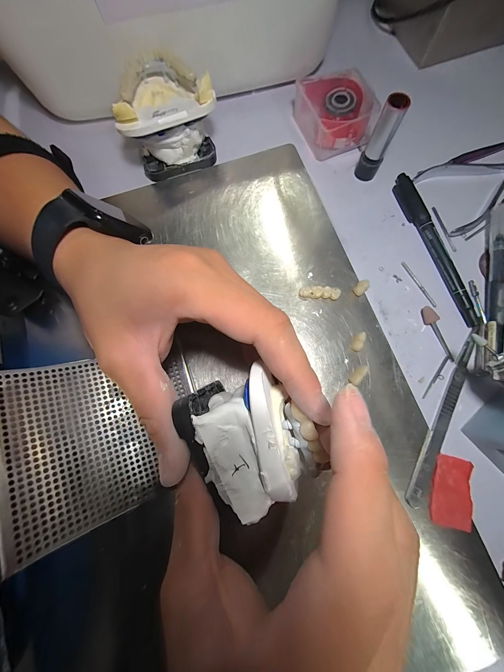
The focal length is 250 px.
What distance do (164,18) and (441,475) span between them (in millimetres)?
385

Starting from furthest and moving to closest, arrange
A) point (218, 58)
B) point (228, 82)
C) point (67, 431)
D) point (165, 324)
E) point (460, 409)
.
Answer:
point (228, 82) > point (218, 58) > point (460, 409) > point (67, 431) > point (165, 324)

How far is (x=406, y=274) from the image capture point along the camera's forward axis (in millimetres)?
209

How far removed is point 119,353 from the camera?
120 mm

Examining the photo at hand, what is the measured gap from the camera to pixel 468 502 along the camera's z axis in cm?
17.1

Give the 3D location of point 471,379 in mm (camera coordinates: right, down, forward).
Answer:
(163, 32, 190)

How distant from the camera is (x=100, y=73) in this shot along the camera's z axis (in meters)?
0.212

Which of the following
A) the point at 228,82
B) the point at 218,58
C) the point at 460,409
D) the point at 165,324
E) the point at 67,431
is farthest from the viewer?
the point at 228,82

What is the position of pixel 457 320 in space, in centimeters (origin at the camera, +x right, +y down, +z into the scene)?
(16.1, -1.2, 20.0)

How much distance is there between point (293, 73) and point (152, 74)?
0.134m

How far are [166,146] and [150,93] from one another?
41 millimetres

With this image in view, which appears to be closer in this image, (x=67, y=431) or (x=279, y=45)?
(x=67, y=431)

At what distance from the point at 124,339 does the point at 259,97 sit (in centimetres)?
28.7

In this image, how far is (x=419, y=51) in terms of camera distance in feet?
0.818

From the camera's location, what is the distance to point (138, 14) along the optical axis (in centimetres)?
18.5

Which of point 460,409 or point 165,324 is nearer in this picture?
point 165,324

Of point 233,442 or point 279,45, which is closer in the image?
point 233,442

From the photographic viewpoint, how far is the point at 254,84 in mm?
249

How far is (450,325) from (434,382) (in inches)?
1.88

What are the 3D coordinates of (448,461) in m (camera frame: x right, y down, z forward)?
(0.136, 0.087, 0.176)

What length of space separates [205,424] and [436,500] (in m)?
0.168

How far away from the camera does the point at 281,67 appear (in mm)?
242

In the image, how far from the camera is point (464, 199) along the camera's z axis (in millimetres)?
234
